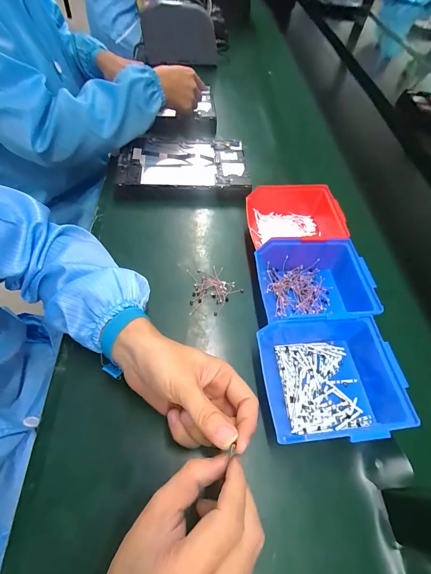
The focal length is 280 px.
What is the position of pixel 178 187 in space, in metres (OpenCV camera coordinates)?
(-0.067, -0.177, 0.503)

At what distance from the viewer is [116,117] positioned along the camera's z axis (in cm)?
49.2

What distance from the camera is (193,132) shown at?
2.124ft

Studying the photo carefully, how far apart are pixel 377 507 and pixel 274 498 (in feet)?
0.336

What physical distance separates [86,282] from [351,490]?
0.351m

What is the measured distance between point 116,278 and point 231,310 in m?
0.164

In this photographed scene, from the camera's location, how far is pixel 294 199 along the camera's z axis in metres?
0.476

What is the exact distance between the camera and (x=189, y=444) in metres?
0.254

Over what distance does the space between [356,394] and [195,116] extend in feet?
2.038

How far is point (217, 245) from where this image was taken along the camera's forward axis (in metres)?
0.463

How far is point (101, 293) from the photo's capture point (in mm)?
299

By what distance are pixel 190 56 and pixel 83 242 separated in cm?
77.5

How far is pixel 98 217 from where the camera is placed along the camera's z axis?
1.568 feet

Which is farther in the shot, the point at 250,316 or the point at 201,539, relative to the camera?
the point at 250,316

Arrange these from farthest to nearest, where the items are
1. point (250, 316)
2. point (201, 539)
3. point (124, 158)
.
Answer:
point (124, 158) → point (250, 316) → point (201, 539)

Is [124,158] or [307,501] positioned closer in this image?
[307,501]

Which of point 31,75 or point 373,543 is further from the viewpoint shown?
point 31,75

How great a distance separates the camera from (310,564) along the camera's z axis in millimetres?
262

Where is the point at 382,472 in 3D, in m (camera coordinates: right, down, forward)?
(0.175, 0.195, 0.296)

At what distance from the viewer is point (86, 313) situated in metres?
0.306

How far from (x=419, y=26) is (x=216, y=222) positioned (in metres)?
1.477

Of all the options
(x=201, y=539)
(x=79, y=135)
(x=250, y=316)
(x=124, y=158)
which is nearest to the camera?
(x=201, y=539)

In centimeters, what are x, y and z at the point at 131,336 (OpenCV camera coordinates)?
(-8.2, 4.8, 27.5)
